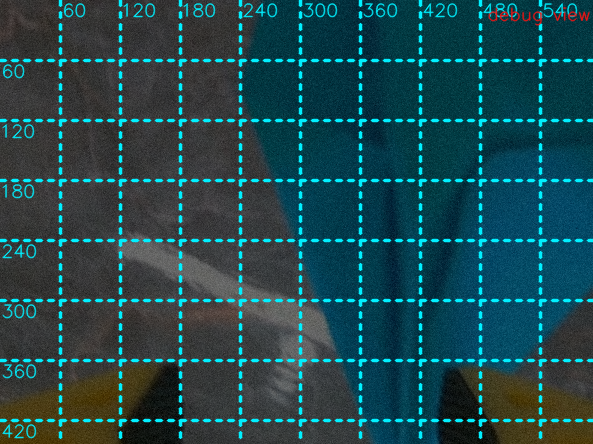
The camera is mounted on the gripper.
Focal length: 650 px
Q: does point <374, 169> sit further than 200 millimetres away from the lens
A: no
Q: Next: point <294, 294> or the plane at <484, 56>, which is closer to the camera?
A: plane at <484, 56>
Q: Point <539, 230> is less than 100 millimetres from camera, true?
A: no
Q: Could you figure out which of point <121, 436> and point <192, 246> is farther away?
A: point <192, 246>
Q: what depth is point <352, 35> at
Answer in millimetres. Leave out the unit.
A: 151
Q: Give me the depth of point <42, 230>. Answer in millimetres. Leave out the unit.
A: 207
